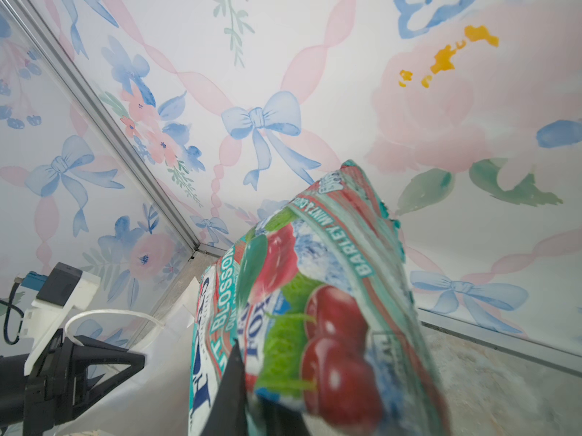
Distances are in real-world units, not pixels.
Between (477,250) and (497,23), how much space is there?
26.3cm

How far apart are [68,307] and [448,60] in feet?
1.414

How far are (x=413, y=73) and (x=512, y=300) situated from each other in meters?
0.357

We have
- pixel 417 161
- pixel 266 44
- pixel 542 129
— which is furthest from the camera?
pixel 417 161

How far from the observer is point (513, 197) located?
314mm

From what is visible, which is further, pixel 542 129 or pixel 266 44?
pixel 266 44

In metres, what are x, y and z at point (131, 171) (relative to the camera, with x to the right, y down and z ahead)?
(-0.422, -0.115, 0.594)

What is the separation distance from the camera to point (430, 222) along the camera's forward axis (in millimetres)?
381

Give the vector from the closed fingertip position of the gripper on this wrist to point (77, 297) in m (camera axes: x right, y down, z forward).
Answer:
(-0.204, 0.026, 0.129)

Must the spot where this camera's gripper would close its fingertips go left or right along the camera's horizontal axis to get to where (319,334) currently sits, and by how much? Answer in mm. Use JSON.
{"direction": "right", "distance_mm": 23}

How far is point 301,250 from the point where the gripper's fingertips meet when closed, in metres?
0.043

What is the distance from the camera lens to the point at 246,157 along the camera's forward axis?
0.438 metres

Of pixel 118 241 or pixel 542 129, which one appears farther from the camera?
pixel 118 241

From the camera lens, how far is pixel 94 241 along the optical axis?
53.5 centimetres

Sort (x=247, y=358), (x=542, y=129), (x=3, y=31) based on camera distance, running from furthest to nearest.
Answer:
(x=3, y=31) → (x=542, y=129) → (x=247, y=358)

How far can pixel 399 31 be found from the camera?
0.818ft

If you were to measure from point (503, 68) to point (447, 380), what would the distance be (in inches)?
16.09

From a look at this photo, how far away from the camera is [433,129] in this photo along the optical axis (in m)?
0.296

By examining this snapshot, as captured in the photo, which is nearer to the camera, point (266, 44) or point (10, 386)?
point (10, 386)

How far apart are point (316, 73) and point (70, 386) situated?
1.369ft

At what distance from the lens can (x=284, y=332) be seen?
0.252 ft

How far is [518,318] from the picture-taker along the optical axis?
43.6cm

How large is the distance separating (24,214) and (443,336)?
0.811 meters

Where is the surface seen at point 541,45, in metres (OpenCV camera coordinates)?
(0.195, -0.128, 0.227)

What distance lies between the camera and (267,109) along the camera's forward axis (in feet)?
1.175

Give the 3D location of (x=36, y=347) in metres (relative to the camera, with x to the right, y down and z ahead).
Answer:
(-0.246, 0.118, 0.203)

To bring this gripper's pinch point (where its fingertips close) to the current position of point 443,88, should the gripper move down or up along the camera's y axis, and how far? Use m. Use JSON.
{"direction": "up", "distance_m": 0.171}
